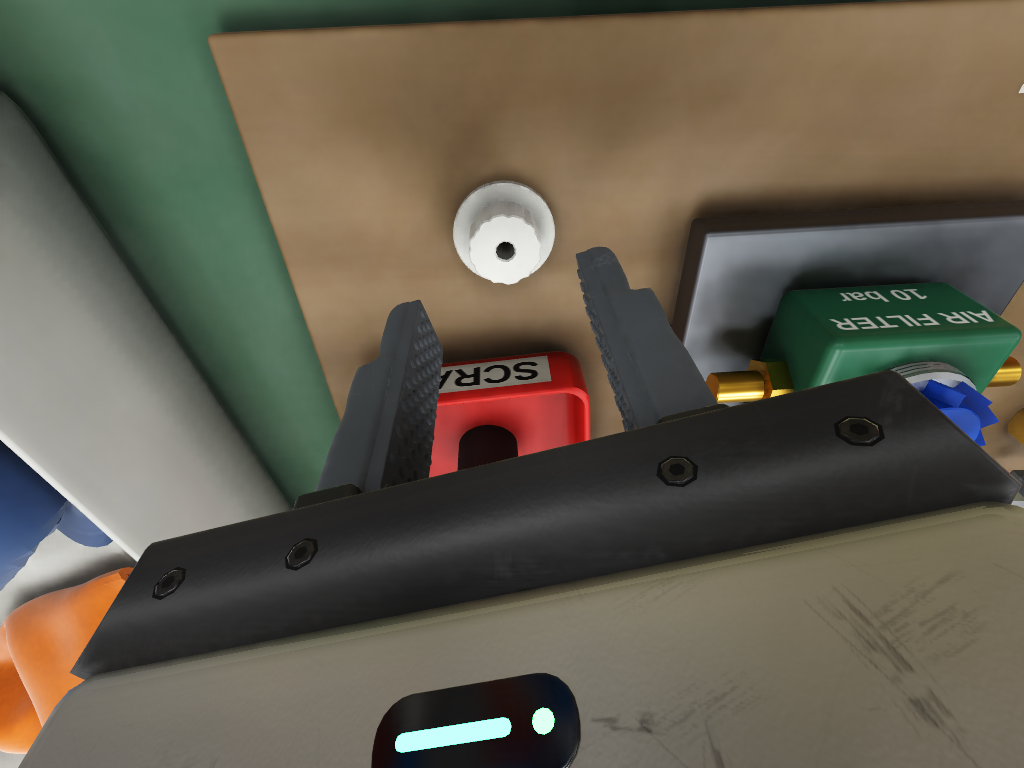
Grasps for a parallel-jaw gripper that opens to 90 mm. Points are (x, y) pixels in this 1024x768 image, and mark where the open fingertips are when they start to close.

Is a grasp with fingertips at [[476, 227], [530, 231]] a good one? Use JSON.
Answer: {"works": false, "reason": "too_narrow"}

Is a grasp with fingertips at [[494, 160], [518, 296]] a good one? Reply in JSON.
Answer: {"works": true}

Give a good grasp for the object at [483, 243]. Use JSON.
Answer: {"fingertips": [[438, 225], [567, 232]]}

